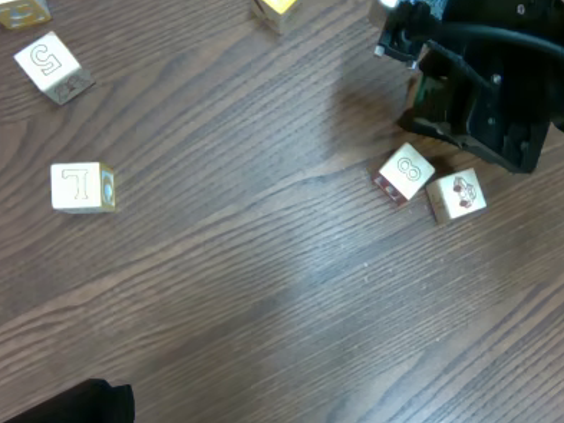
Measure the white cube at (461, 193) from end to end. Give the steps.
True span: about 3.6 cm
Edges: (432, 204), (480, 187)
Apparent span = sqrt((480 - 432)^2 + (204 - 187)^2) = 51 px
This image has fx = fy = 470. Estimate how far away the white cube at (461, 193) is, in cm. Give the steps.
Distance from the camera = focal length * true span / apparent span = 470 * 3.6 / 51 = 33.2 cm
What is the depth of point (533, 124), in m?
0.27
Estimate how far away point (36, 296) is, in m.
0.32
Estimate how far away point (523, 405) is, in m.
0.36
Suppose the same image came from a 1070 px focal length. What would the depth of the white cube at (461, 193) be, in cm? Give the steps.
Distance from the camera = focal length * true span / apparent span = 1070 * 3.6 / 51 = 75.5 cm
